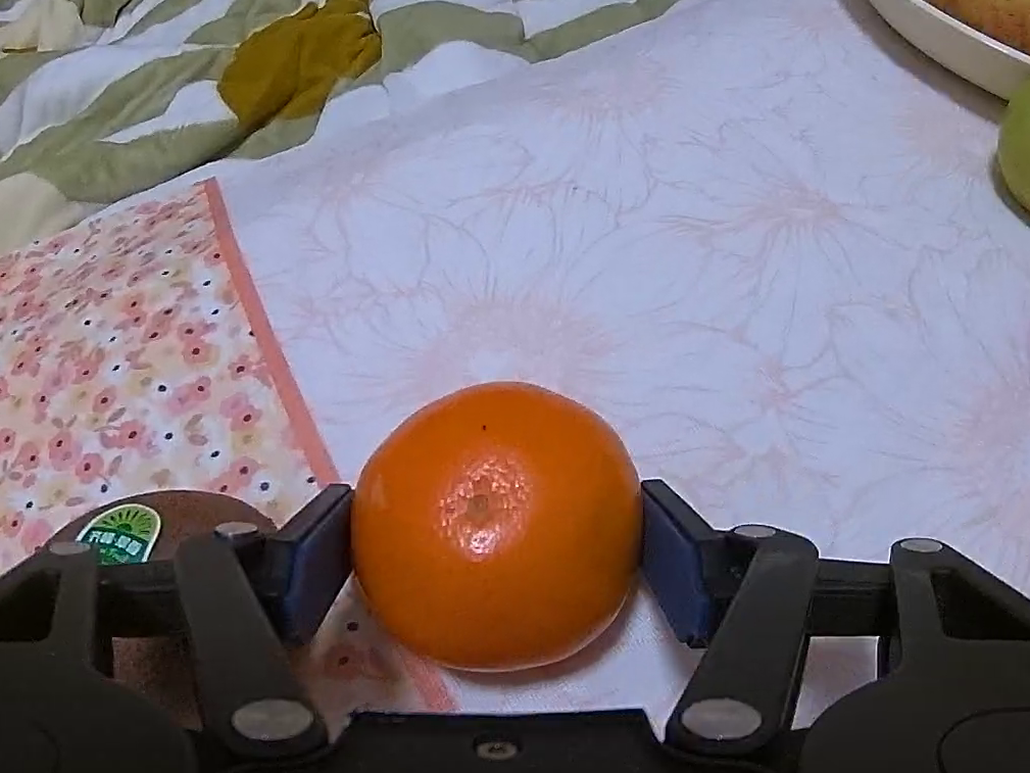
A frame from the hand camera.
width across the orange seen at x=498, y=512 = 0.053 metres
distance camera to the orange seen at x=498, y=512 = 0.129 metres
